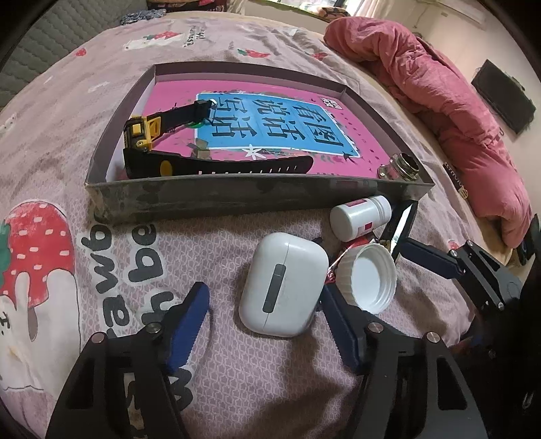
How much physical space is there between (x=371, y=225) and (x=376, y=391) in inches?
4.69

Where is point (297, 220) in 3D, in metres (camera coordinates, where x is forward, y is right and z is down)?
(0.149, 0.022, -0.008)

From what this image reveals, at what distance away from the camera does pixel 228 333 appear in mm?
104

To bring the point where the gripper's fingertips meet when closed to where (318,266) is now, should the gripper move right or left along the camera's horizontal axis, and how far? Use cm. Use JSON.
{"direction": "right", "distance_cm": 2.7}

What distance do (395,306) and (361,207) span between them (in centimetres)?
8.7

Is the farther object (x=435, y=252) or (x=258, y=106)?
(x=258, y=106)

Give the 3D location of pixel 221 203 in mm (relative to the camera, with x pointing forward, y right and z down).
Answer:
(122, -27, -17)

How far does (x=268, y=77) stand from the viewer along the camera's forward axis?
242 mm

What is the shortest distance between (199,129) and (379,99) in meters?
0.413

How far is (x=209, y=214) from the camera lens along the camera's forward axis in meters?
0.129

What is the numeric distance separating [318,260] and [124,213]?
114mm

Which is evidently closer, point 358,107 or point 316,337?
point 316,337

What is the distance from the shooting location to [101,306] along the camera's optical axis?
8.3cm

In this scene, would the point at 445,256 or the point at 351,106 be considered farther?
the point at 351,106

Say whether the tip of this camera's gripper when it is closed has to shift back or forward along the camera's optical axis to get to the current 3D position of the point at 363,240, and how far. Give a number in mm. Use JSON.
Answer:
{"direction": "forward", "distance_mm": 22}

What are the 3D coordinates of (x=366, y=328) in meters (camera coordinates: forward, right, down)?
(0.073, 0.041, 0.040)

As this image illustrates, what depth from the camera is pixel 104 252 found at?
0.319 feet

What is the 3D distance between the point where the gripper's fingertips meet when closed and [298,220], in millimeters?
52

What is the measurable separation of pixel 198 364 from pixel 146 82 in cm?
27.3

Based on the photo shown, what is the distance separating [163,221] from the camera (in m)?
0.120

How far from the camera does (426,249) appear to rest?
128mm

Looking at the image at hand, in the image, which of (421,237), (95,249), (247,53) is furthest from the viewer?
(247,53)

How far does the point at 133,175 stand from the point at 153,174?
15mm

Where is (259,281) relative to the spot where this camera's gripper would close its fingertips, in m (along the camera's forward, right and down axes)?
(-0.029, -0.004, -0.010)

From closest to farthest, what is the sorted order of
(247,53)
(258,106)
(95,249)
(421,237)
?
(95,249) < (421,237) < (258,106) < (247,53)

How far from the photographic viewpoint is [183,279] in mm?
111

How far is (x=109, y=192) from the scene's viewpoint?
0.086m
